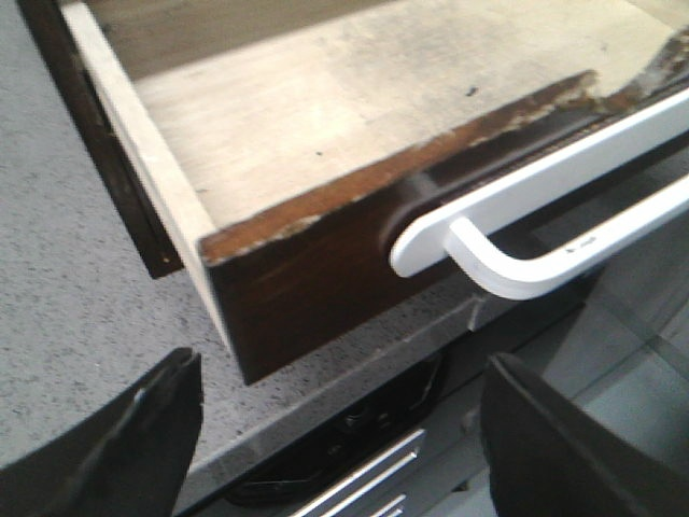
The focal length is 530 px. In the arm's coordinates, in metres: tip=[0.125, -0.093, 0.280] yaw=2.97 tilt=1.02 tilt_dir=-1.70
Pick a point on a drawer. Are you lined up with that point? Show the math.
Drawer: pixel (313, 257)
Going straight down, the gripper lands: below the image
Offset right in the image ≈ -0.009 m
Offset up in the image ≈ 0.041 m
Image right, in the arm's axes = (cos(yaw), sin(yaw)) = (cos(2.97), sin(2.97)) = (-0.985, 0.171)
Image up, in the arm's axes = (-sin(yaw), cos(yaw)) = (-0.171, -0.985)
Move = offset right · image right + offset up · image up = -0.009 · (-0.985, 0.171) + 0.041 · (-0.171, -0.985) = (0.002, -0.042) m
Target = tip + move = (0.125, -0.093) + (0.002, -0.042) = (0.127, -0.135) m
Length of the move = √(0.002² + (-0.042)²) = 0.042 m
Lined up (within 0.02 m)? 0.042 ≥ 0.02, so no
